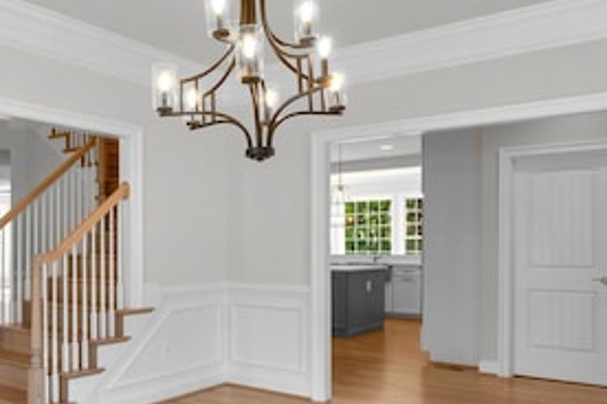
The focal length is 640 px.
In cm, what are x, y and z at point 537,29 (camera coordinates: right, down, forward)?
(141, -108, 461)

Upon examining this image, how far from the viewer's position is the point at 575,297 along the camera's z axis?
6366mm

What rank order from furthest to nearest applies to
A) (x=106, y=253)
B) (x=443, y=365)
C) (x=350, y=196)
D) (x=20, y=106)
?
(x=350, y=196)
(x=443, y=365)
(x=106, y=253)
(x=20, y=106)

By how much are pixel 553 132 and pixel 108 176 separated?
13.2ft

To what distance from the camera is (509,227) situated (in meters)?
6.62

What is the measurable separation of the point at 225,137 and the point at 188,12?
5.97 ft

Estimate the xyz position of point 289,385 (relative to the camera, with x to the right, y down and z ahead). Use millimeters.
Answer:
(-142, 1528, 5346)

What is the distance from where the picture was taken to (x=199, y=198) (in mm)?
5499

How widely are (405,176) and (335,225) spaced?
1.53 m

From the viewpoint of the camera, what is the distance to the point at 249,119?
5.82m

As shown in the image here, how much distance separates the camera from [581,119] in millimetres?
6328

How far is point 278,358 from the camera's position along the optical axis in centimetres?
543

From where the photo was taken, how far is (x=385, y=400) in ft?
17.6

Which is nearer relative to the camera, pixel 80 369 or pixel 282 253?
pixel 80 369

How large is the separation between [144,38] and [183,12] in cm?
58

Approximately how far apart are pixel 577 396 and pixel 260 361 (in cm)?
257

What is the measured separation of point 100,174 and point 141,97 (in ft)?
3.86

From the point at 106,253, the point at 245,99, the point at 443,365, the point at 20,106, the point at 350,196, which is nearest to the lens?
the point at 20,106

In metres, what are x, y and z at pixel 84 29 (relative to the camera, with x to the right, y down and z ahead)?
(-1.50, -1.19, 4.24)

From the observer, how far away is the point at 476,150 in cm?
689

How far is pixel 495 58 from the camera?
477 cm

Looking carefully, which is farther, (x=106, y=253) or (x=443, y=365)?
(x=443, y=365)
